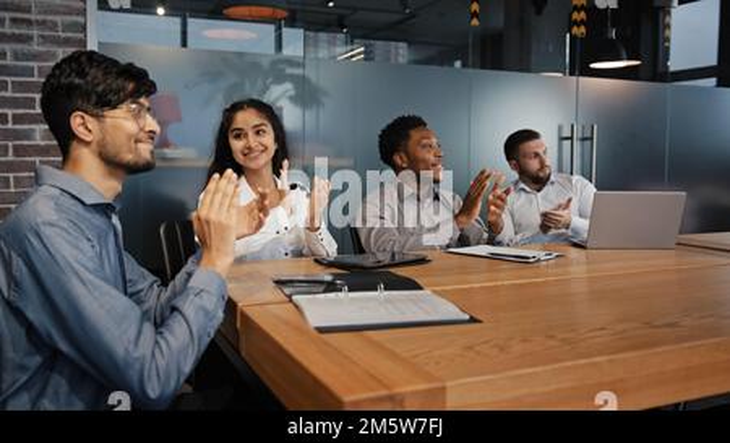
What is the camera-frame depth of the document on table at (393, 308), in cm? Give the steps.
Opposite edges: (302, 314), (459, 307)
Physical span across the line of sight ≈ 34.2 cm
Apparent span = √((459 − 302)² + (314 − 307)²) = 157 px
Focal length ≈ 630 px
Distance = focal length × physical span ÷ apparent span = 630 × 34.2 ÷ 157 = 137.2 cm
